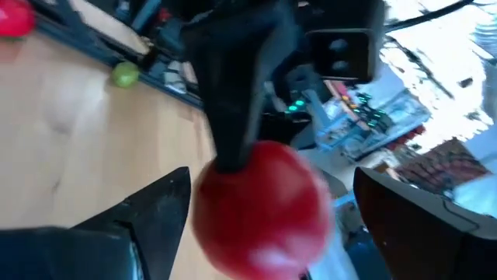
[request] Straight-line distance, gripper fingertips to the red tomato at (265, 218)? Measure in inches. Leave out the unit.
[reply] 0.6
